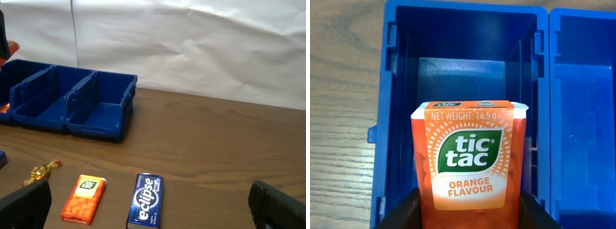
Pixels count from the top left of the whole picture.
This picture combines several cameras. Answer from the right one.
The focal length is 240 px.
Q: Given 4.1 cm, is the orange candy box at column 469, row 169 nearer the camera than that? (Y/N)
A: N
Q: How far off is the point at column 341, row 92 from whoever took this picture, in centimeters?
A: Around 22.4 cm
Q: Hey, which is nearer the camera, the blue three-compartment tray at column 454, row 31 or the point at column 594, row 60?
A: The blue three-compartment tray at column 454, row 31
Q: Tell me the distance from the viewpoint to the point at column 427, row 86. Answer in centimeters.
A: Around 21.9 cm
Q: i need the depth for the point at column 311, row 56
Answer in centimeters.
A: Around 22.7 cm
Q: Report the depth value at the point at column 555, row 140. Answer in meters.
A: Around 0.140 m
